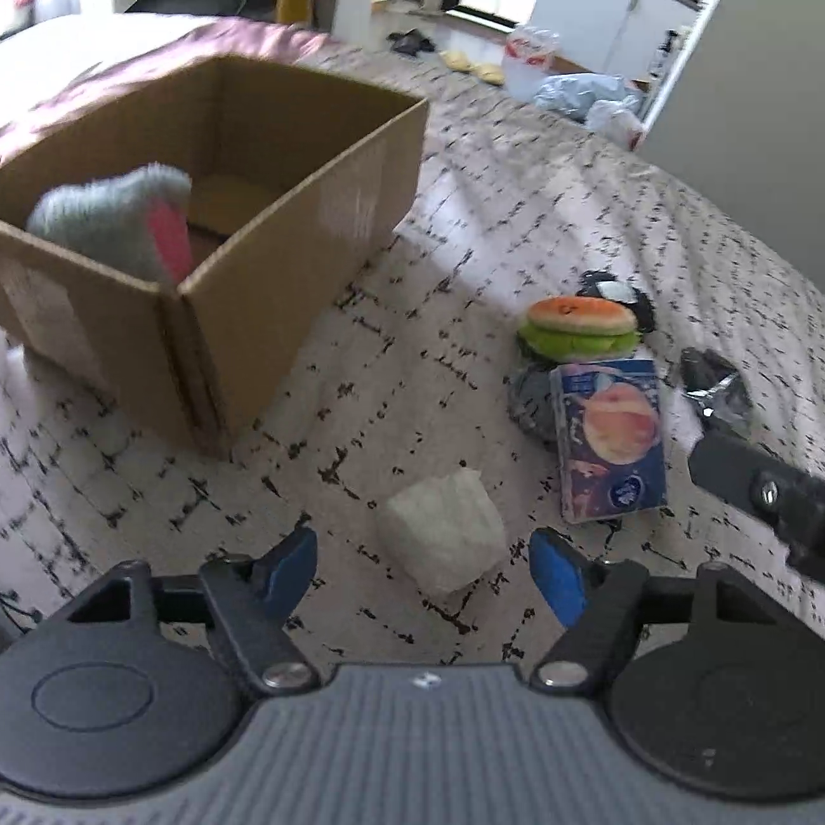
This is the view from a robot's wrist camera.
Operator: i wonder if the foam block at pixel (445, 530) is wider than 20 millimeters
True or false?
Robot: true
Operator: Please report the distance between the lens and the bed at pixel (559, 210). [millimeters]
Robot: about 346 millimeters
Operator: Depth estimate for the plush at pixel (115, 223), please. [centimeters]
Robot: about 13.0 centimeters
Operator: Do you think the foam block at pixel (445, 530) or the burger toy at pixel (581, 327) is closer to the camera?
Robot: the foam block
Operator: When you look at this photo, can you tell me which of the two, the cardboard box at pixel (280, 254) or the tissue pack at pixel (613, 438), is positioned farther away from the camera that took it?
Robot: the tissue pack
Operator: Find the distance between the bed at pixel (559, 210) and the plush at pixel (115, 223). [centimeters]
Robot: about 32.5 centimeters
